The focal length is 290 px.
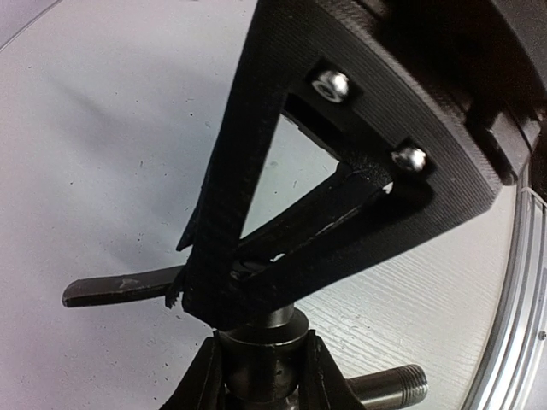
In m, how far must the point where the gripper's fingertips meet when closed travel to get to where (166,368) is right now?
0.131

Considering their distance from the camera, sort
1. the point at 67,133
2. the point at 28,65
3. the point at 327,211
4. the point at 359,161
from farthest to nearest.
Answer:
the point at 28,65 → the point at 67,133 → the point at 327,211 → the point at 359,161

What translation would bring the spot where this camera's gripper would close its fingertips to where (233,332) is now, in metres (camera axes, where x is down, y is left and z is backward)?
(-0.012, 0.010, 0.013)

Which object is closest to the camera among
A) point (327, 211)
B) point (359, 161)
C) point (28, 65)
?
point (359, 161)

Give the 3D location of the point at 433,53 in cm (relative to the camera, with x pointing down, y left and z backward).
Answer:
(-2.8, -3.2, -4.4)

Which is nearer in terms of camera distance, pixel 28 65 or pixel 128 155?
pixel 128 155

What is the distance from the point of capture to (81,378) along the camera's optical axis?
6.41 inches

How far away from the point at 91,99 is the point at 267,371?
28.6cm

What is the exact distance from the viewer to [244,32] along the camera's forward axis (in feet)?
0.978

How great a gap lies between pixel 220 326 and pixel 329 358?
0.033 meters

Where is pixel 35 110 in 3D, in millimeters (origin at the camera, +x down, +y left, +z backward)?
(-95, 246, -232)

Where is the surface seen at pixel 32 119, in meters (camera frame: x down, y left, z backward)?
(-0.084, 0.245, -0.228)

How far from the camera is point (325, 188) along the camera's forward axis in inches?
3.79

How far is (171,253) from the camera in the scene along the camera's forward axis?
0.208m

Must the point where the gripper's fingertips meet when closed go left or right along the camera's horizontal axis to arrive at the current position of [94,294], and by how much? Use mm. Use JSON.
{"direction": "left", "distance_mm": 49}

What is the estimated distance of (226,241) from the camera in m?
0.066

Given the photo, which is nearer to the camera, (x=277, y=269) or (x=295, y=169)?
(x=277, y=269)

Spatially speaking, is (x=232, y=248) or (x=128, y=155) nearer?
(x=232, y=248)

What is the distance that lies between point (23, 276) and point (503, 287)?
469mm

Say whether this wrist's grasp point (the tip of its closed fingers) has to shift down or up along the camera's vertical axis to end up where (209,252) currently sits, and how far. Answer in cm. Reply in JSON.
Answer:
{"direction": "up", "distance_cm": 3.9}

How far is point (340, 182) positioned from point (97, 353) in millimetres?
210

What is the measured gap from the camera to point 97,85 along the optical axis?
250 millimetres

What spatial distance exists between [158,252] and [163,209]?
34 millimetres

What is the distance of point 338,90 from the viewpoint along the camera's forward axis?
4.8 centimetres

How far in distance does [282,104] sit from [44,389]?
0.884 feet

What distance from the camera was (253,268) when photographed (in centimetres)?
8.1

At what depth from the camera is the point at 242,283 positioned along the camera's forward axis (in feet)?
0.230
